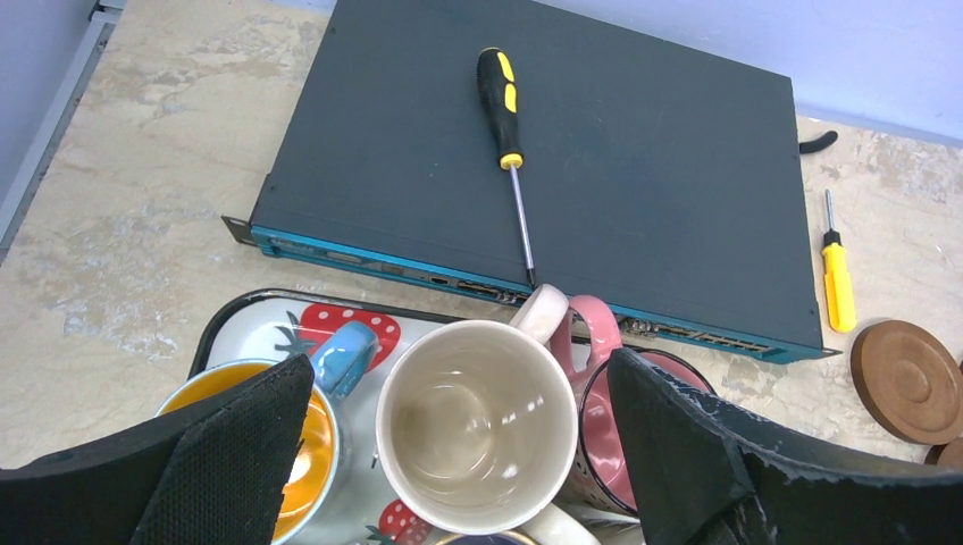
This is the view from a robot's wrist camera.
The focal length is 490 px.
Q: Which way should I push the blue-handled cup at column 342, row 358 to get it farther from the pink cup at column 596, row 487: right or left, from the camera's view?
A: Left
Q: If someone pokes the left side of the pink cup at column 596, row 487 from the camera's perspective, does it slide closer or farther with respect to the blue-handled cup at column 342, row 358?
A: Farther
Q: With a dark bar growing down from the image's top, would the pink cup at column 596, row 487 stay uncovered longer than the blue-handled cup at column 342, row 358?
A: Yes
